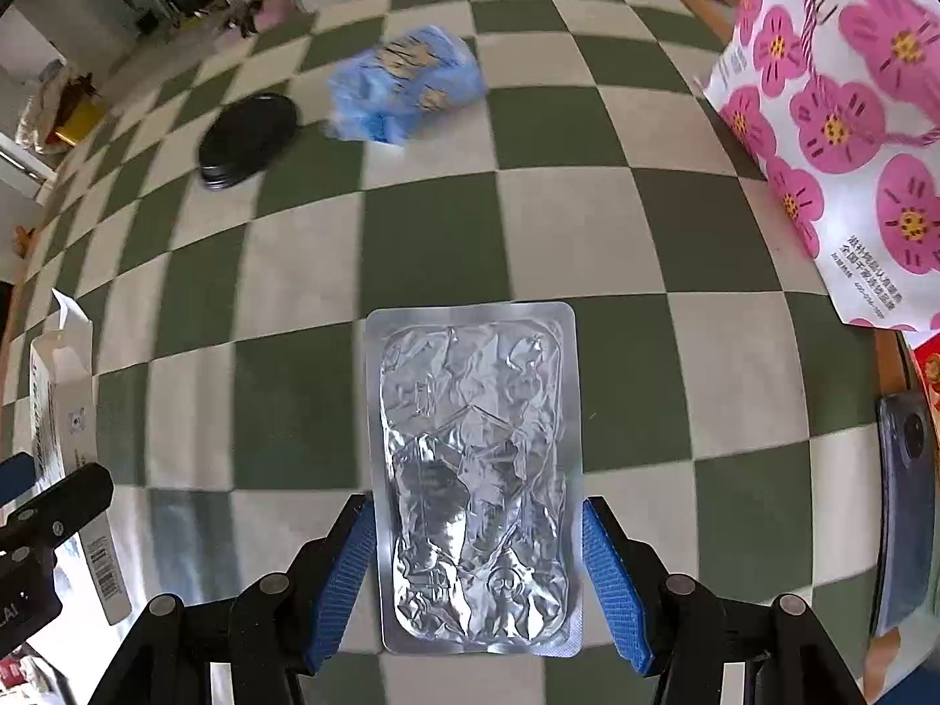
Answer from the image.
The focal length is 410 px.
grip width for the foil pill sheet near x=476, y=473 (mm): 65
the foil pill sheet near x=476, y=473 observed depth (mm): 119
